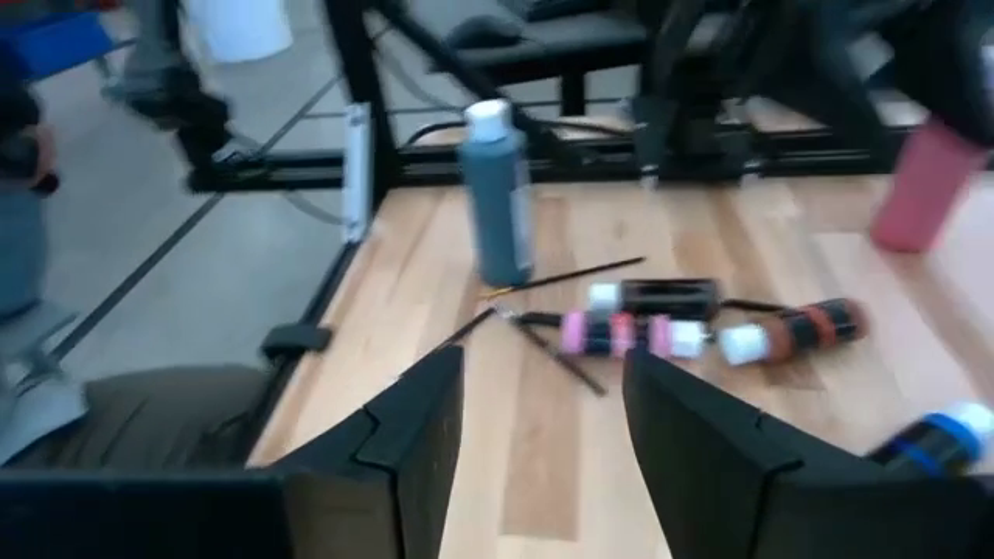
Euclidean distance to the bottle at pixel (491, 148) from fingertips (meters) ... 0.295
